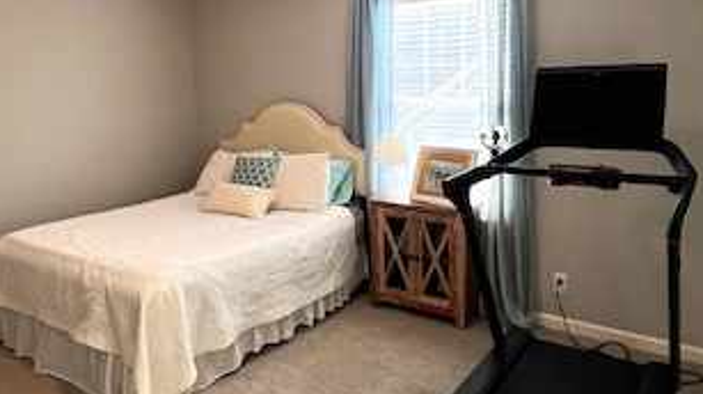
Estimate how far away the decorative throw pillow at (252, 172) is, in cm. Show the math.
Endpoints: (232, 168), (278, 168)
True size ≈ 34.0 cm
Apparent size = 278 − 232 = 46 px
Focal length ≈ 580 px
Depth = focal length × true size ÷ apparent size = 580 × 34.0 ÷ 46 = 428.7 cm
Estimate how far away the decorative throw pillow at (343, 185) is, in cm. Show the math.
Endpoints: (342, 158), (341, 205)
True size ≈ 34.1 cm
Apparent size = √((342 − 341)² + (205 − 158)²) = 47 px
Depth = focal length × true size ÷ apparent size = 580 × 34.1 ÷ 47 = 420.8 cm
